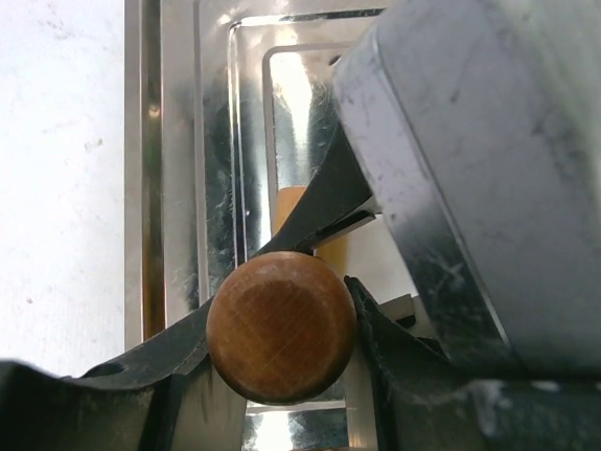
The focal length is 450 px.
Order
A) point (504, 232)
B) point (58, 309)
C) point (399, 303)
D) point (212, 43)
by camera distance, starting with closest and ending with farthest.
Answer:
1. point (504, 232)
2. point (399, 303)
3. point (58, 309)
4. point (212, 43)

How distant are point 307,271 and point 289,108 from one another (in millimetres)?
212

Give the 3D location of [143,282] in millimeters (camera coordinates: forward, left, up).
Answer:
(271, 93, -34)

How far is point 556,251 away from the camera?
0.175ft

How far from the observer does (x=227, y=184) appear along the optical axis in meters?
0.280

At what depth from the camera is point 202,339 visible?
9.4 cm

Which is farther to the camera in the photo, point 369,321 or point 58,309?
point 58,309

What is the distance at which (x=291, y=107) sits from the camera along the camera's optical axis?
0.943 feet

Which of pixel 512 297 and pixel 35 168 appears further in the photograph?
pixel 35 168

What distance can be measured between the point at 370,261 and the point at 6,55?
0.271 metres

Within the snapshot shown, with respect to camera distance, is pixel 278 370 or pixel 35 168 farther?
pixel 35 168

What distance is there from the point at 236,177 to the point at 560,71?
24.4 cm

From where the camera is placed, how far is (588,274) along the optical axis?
0.167 ft

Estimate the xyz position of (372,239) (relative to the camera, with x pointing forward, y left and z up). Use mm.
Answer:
(267, -43, -8)

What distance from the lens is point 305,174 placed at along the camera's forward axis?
10.98 inches

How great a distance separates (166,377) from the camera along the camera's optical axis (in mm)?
73

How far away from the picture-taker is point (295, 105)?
0.288m

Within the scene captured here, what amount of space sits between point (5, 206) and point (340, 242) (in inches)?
8.18

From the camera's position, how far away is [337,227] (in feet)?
0.453

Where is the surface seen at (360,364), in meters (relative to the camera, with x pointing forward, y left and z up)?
(0.078, -0.010, -0.024)

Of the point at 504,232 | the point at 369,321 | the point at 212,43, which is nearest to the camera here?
the point at 504,232

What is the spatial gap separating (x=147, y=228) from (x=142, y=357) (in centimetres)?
20.2
